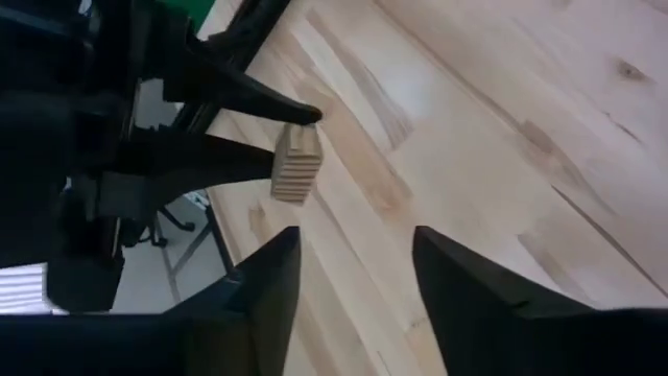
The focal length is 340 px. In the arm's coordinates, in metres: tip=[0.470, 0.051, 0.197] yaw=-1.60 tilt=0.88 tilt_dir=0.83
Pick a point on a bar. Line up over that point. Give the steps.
Bar: at (295, 165)
Where the gripper would land: (525, 245)
Offset right in the image: about -0.054 m
Offset up in the image: about 0.037 m
Image right, in the arm's axes = (cos(yaw), sin(yaw)) = (cos(-1.60), sin(-1.60)) = (-0.029, -1.000)
Image up, in the arm's axes = (-sin(yaw), cos(yaw)) = (1.000, -0.029)
Move = offset right * image right + offset up * image up = -0.054 * (-0.029, -1.000) + 0.037 * (1.000, -0.029) = (0.039, 0.053) m
Goal = tip + move = (0.470, 0.051) + (0.039, 0.053) = (0.509, 0.104) m
Distance to move = sqrt(0.039^2 + 0.053^2) = 0.066 m
Lined up before the move (within 0.02 m)? 0.066 >= 0.02, so no
